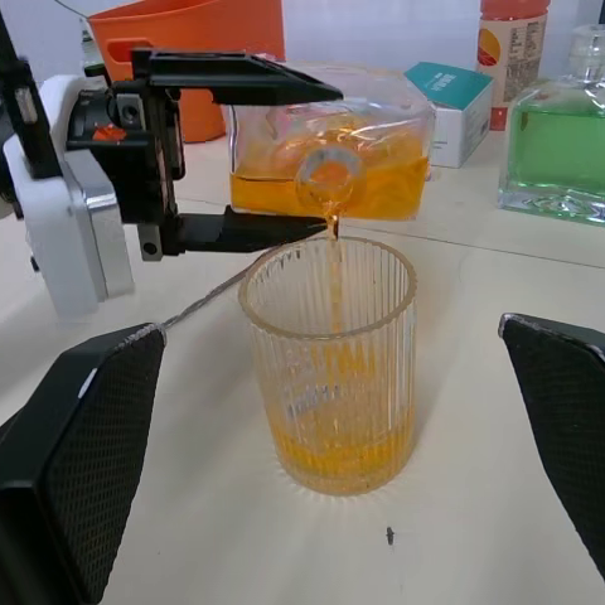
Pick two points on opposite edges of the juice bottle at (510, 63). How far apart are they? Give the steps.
Actual size ≈ 5.9 cm
Opposite edges: (478, 61), (538, 66)
Size in pixels = √((538 − 478)² + (66 − 61)²) = 60 px
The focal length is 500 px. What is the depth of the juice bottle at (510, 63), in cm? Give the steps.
Depth = focal length × actual size ÷ size in pixels = 500 × 5.9 ÷ 60 = 49.2 cm
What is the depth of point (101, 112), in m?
0.19
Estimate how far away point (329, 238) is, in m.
0.22
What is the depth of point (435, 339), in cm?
28.4
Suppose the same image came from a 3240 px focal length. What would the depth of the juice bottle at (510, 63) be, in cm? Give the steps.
Depth = focal length × actual size ÷ size in pixels = 3240 × 5.9 ÷ 60 = 318.6 cm
